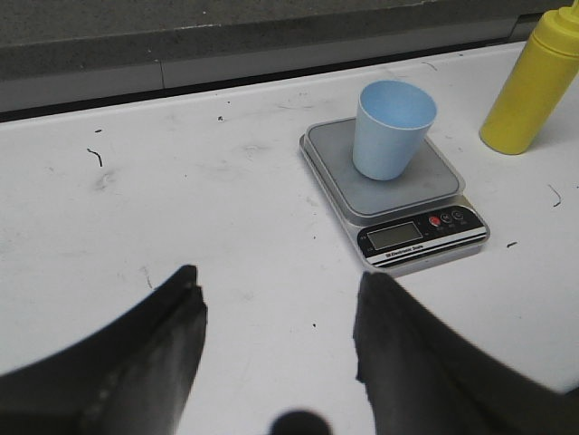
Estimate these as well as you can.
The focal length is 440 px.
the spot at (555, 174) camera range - 56cm.
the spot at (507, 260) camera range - 47cm.
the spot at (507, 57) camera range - 74cm.
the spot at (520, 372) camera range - 39cm.
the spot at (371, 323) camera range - 11cm.
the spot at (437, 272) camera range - 45cm.
